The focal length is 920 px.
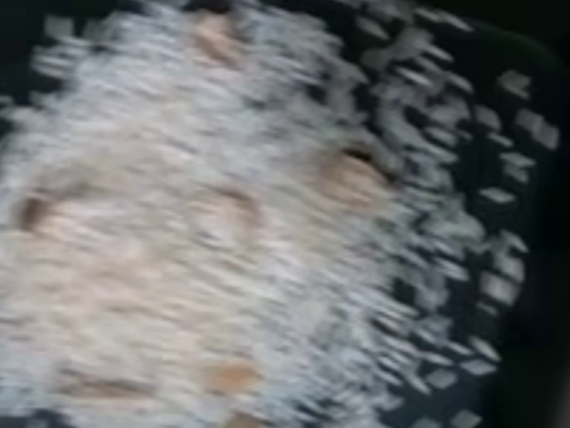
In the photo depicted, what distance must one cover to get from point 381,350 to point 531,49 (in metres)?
0.095

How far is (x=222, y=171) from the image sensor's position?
0.856 feet

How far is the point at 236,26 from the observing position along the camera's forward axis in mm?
264

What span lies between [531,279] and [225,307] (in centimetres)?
8.7

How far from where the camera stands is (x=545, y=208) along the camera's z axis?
26.1cm

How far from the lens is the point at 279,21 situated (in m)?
0.264

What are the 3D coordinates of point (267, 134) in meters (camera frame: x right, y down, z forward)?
(-0.004, -0.022, 0.262)

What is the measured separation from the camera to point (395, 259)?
262mm

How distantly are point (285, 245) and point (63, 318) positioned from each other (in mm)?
65

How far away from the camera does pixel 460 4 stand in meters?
0.260

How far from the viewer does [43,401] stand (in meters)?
0.261

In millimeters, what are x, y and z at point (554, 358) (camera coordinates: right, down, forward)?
(73, 39, 241)

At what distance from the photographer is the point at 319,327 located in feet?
0.855

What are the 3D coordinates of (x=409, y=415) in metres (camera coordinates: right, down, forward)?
(0.036, 0.058, 0.261)

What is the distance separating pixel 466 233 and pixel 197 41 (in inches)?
3.64

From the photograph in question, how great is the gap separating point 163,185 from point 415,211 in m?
0.071

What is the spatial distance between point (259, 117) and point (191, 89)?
2.0 centimetres

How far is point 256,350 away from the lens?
26.0 centimetres
